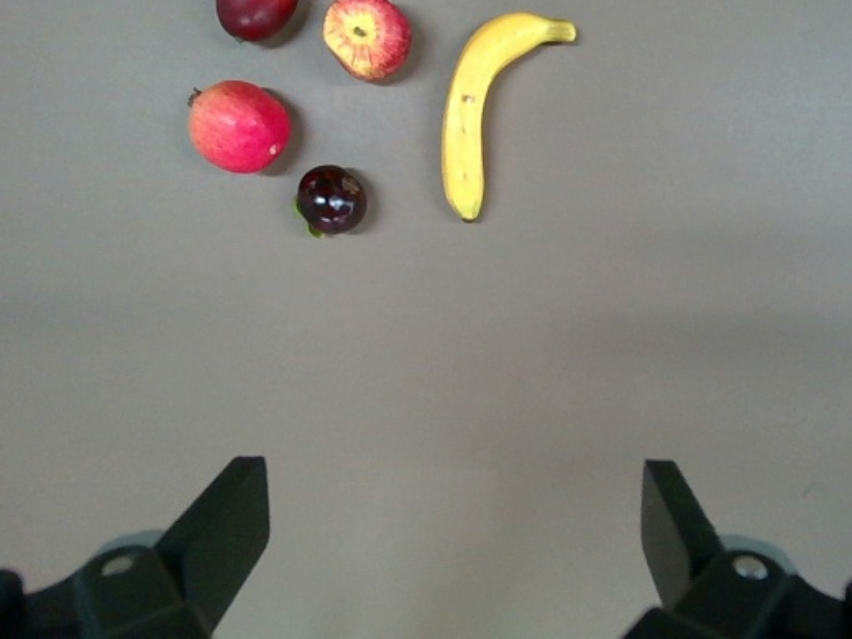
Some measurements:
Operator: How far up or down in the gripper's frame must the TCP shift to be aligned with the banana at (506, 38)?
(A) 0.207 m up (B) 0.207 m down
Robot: A
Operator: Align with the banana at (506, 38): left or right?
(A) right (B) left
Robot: A
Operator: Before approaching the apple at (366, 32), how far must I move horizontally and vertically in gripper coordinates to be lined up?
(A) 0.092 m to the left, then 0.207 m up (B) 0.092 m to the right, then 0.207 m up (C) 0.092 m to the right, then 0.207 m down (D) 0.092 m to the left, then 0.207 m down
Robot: A
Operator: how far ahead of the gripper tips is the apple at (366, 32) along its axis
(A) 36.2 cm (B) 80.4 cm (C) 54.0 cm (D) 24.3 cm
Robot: A
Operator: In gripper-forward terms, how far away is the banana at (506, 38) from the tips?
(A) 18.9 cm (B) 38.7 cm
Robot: B
